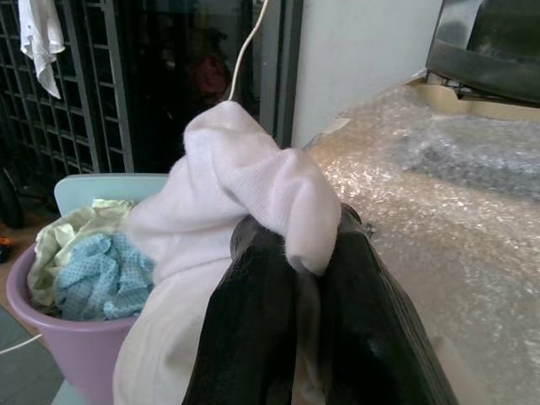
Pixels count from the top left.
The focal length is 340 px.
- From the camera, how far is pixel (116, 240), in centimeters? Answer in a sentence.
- That's 56.7 centimeters.
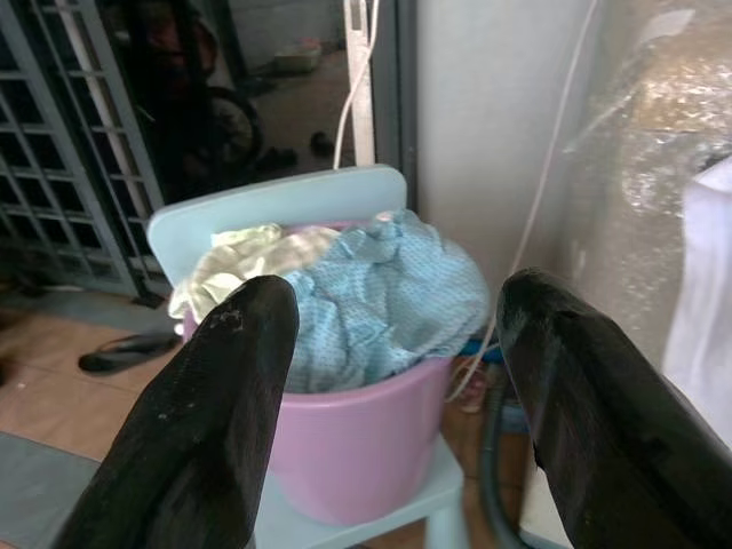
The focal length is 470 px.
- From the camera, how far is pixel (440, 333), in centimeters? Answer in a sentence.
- That's 46.6 centimeters.
